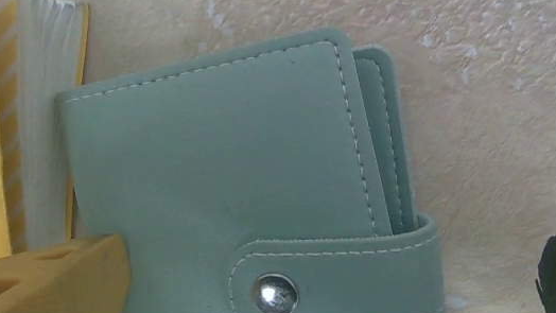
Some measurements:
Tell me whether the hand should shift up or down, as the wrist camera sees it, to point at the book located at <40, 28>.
Up.
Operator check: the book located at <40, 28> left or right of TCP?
Left.
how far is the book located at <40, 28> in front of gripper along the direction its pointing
About 0.025 m.
